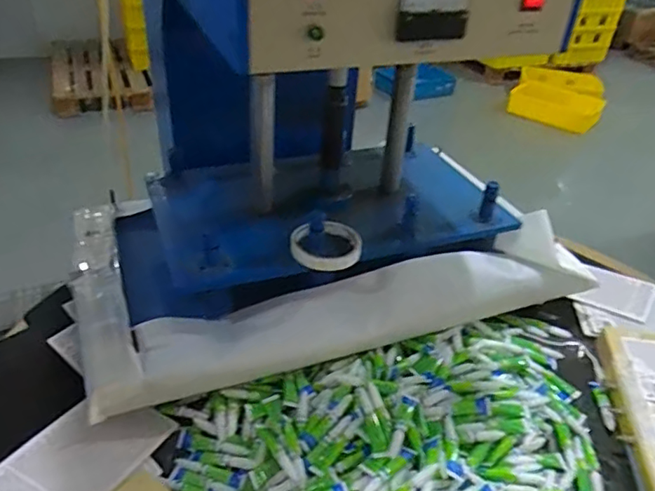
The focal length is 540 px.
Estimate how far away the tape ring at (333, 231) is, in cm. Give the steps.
Edge pixels: (290, 246), (362, 246)
Physical span ≈ 9.3 cm
Span in pixels = 362 - 290 = 72 px
Distance from the camera = focal length * physical span / span in pixels = 540 * 9.3 / 72 = 69.8 cm
